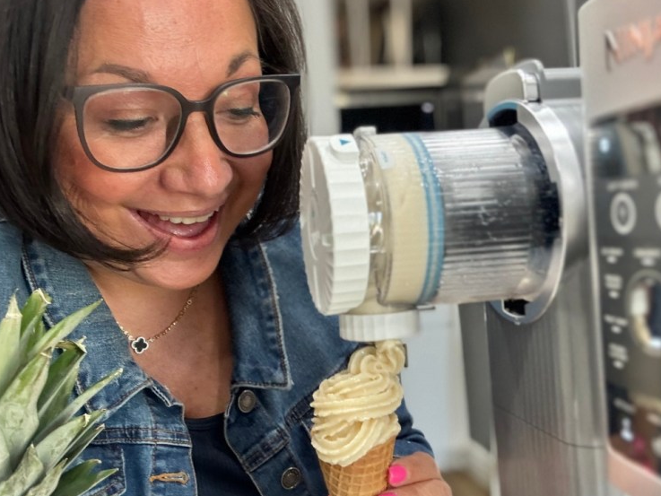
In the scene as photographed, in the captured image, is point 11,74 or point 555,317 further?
point 11,74

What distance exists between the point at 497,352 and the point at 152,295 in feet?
1.54

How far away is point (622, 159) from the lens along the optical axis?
36 cm

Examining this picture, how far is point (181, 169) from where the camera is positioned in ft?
2.38

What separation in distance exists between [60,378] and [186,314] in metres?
0.41

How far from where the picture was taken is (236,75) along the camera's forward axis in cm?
74

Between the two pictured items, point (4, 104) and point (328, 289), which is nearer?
point (328, 289)

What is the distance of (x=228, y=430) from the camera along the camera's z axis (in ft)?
2.77

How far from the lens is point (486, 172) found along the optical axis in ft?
1.54

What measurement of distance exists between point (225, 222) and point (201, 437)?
0.84 ft

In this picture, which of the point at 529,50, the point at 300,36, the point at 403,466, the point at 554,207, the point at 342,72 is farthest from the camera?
the point at 342,72

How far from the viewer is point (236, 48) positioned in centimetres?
73

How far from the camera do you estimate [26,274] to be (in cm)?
80

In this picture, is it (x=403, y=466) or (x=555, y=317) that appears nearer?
(x=555, y=317)

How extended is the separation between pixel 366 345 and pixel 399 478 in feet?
0.56

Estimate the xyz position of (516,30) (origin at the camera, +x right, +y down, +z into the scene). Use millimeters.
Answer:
(572, -669, 2183)

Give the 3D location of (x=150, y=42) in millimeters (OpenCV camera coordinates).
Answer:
(-167, -190, 670)

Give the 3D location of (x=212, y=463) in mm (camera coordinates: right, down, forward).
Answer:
(-138, 252, 850)

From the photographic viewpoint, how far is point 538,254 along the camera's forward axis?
0.47 m

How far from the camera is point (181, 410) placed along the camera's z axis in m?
0.80

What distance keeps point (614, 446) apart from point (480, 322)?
0.98ft

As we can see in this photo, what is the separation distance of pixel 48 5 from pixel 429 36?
2331 millimetres

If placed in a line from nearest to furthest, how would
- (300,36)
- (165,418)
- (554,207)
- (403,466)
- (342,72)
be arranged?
(554,207) < (403,466) < (165,418) < (300,36) < (342,72)
